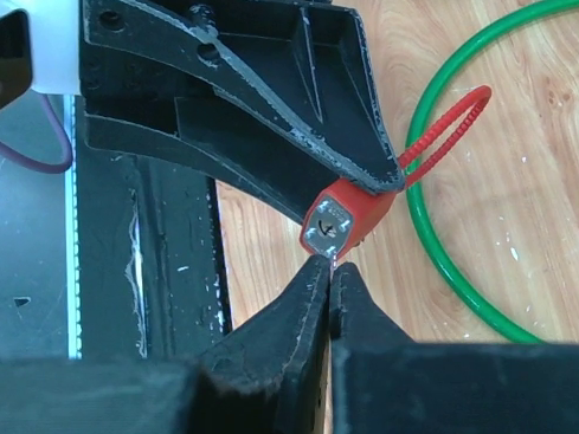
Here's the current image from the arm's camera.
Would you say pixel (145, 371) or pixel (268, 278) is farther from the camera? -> pixel (268, 278)
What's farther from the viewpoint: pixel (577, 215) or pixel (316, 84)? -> pixel (577, 215)
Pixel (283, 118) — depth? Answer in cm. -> 17.9
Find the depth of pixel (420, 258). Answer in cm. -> 35.7
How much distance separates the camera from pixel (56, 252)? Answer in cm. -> 44.8
